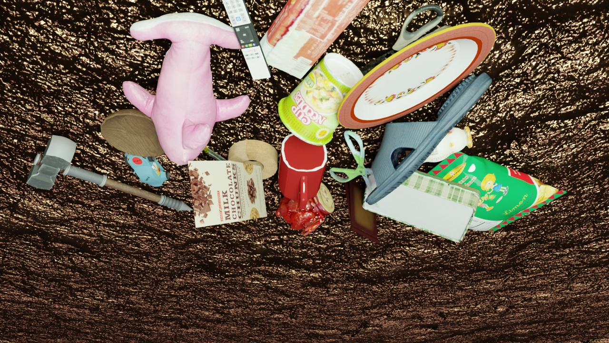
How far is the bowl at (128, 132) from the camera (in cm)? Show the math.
Endpoints: (101, 132), (156, 132)
Real span: about 9.4 cm
Span in the image = 156 - 101 = 55 px
Focal length: about 440 px
Depth = focal length * real span / span in the image = 440 * 9.4 / 55 = 75.2 cm
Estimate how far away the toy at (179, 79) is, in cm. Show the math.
Endpoints: (184, 12), (183, 165)
Real span: about 22.0 cm
Span in the image = sqrt((184 - 183)^2 + (165 - 12)^2) = 153 px
Depth = focal length * real span / span in the image = 440 * 22.0 / 153 = 63.3 cm
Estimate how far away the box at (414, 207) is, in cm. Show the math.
Endpoints: (364, 200), (465, 235)
Real span: about 20.2 cm
Span in the image = sqrt((465 - 364)^2 + (235 - 200)^2) = 107 px
Depth = focal length * real span / span in the image = 440 * 20.2 / 107 = 83.1 cm
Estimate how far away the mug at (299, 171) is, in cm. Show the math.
Endpoints: (299, 138), (299, 209)
Real span: about 12.5 cm
Span in the image = 209 - 138 = 71 px
Depth = focal length * real span / span in the image = 440 * 12.5 / 71 = 77.5 cm
